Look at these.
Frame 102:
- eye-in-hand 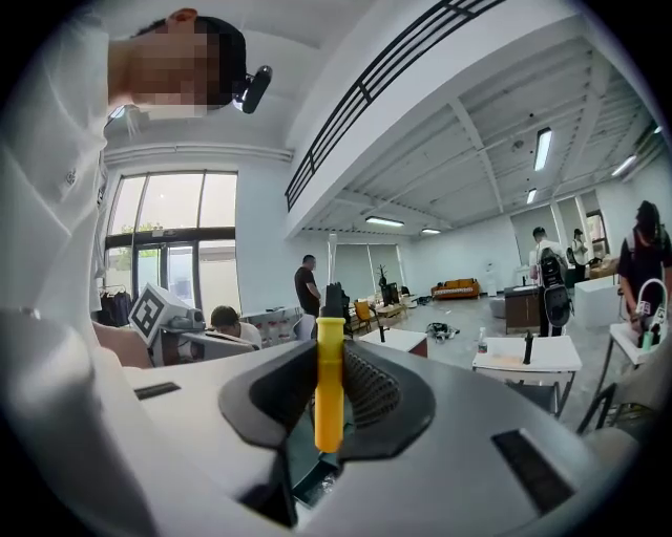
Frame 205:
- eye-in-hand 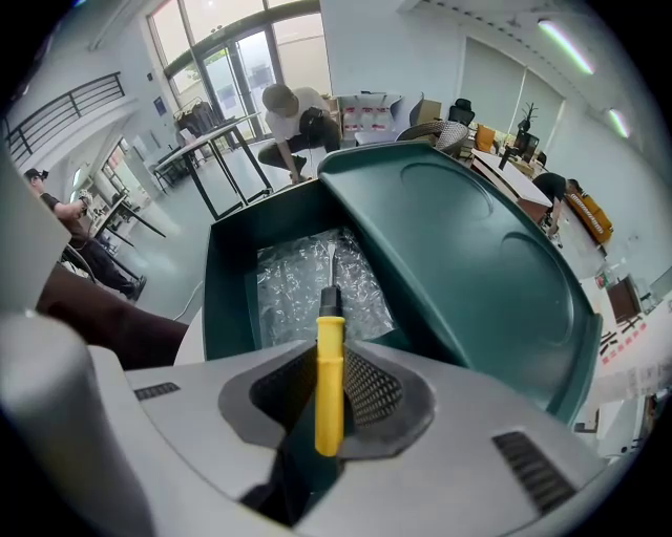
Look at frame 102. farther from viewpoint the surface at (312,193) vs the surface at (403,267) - The surface at (403,267).
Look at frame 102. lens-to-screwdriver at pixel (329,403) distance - 0.08 m.
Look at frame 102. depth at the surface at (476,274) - 4.08 m.
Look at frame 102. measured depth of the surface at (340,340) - 0.10 m.
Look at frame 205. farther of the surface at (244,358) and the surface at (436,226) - The surface at (436,226).
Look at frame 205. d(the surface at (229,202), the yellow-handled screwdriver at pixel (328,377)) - 2.10 m.
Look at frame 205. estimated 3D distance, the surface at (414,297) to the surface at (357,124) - 3.21 m.
